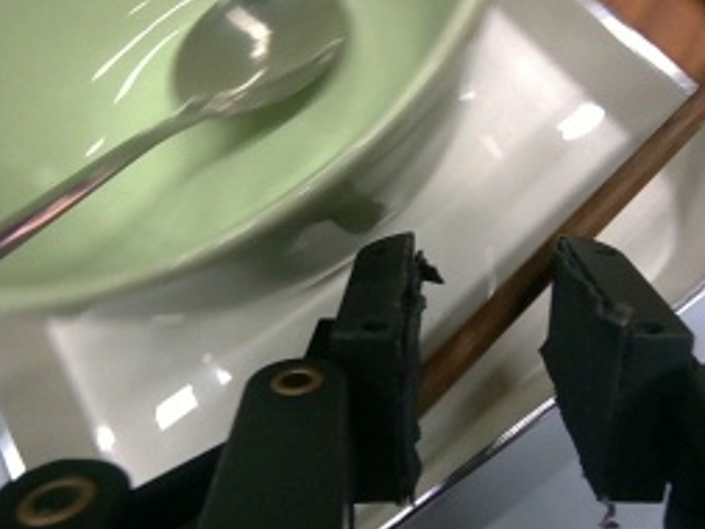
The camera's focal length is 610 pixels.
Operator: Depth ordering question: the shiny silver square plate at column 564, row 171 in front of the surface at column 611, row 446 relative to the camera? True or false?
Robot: false
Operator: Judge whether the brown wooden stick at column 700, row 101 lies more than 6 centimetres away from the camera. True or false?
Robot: true
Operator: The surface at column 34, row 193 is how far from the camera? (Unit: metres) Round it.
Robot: 0.14 metres
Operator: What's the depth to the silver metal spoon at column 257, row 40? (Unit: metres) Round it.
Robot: 0.14 metres
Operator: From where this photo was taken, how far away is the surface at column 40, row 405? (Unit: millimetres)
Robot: 137 millimetres
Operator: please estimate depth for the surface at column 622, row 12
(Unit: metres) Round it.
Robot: 0.14 metres
